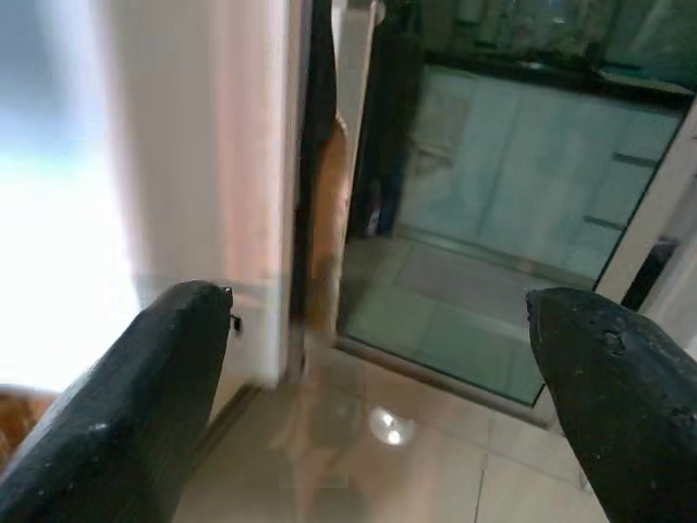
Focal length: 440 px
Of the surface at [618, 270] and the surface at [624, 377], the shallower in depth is the surface at [624, 377].
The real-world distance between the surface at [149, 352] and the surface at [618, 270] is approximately 1149 millimetres.
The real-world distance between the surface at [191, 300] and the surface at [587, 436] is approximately 74 millimetres.
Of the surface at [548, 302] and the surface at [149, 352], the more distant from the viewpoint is the surface at [548, 302].
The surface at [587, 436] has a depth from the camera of 76 millimetres.
